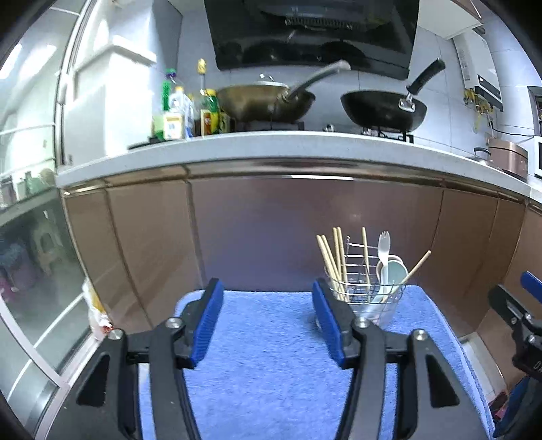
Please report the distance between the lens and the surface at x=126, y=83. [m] Maybe 0.376 m.
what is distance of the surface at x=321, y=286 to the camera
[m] The camera is 0.104 m from the surface at x=321, y=286.
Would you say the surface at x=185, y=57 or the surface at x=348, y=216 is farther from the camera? The surface at x=185, y=57 is further.
